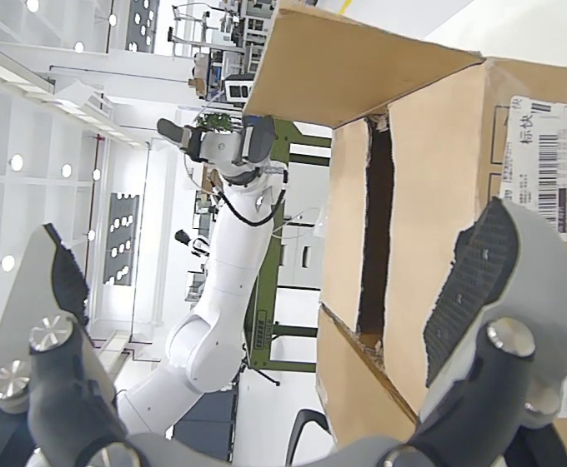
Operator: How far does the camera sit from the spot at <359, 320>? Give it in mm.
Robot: About 418 millimeters.
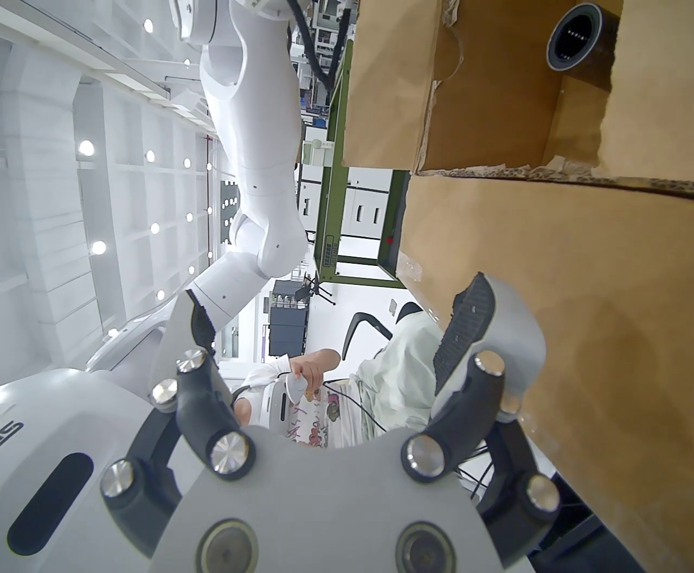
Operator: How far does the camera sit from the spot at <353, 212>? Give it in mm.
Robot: About 1954 millimeters.
